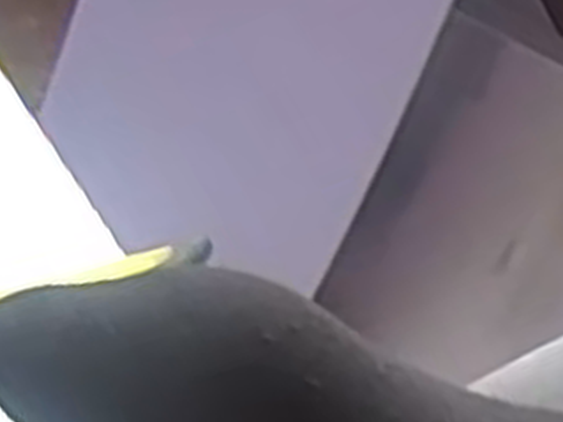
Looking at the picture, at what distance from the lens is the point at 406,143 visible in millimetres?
1295

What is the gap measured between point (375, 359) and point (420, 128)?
97.1 cm

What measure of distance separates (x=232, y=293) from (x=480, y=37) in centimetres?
98.4

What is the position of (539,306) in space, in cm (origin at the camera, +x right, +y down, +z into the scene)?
(22.6, 8.4, 126.2)

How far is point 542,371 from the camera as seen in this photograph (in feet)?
1.718

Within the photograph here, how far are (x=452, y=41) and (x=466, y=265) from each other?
20.6 cm

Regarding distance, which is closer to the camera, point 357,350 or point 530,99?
point 357,350

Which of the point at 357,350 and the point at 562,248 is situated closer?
the point at 357,350

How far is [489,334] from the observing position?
126.6 cm

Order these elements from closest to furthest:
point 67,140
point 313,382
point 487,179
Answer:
1. point 313,382
2. point 487,179
3. point 67,140

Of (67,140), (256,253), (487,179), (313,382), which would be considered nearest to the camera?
(313,382)

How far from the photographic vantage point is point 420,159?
1.300 metres

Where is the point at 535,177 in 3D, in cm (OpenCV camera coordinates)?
(21.6, -2.9, 122.2)

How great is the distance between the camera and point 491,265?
125.1 centimetres

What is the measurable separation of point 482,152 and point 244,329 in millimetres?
901

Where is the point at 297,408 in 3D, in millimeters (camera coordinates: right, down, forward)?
(4, 47, 331)

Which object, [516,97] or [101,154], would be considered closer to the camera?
[516,97]

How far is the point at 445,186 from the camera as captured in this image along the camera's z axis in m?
1.232

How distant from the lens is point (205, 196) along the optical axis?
2.098 metres

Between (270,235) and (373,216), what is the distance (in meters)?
0.933

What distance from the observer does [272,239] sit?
2220 millimetres

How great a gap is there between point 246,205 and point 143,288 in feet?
5.993

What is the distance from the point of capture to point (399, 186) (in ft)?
4.271
